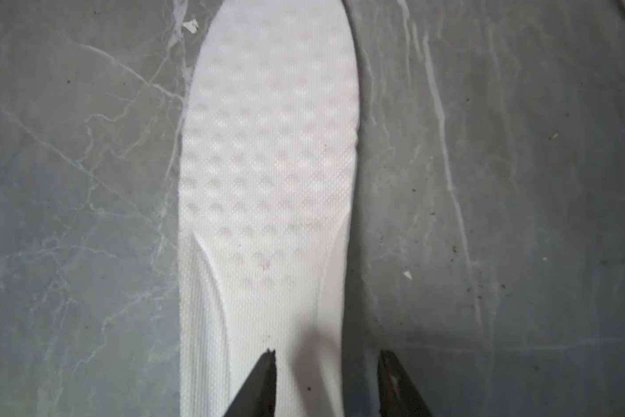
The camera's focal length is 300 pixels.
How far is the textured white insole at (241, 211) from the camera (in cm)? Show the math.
Physical size: about 7.2 cm
Endpoints: (178, 209), (350, 215)
Size in pixels = sqrt((350 - 178)^2 + (215 - 209)^2) = 172 px
Depth = focal length * physical size / size in pixels = 300 * 7.2 / 172 = 12.6 cm
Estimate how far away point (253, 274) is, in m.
0.116
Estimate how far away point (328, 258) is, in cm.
11.3
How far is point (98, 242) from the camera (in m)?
0.131
